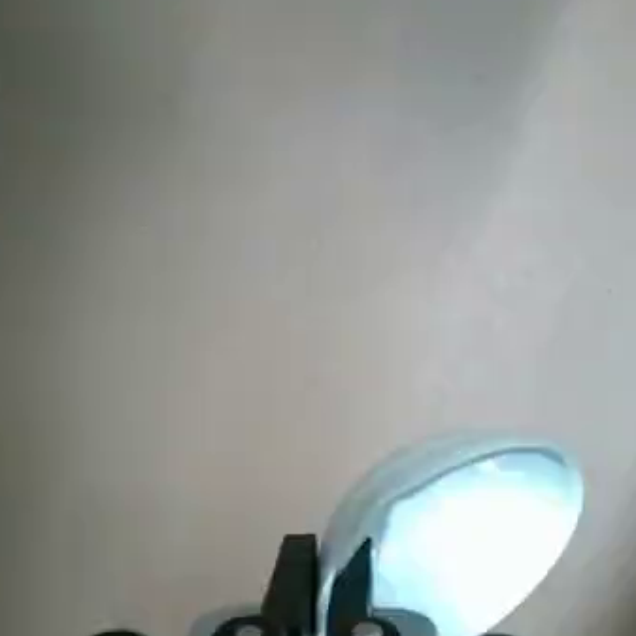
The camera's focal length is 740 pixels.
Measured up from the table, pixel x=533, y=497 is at 0.21 metres.
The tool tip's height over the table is 0.20 metres.
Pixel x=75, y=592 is 0.00 metres above the table.
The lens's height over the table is 0.31 metres.
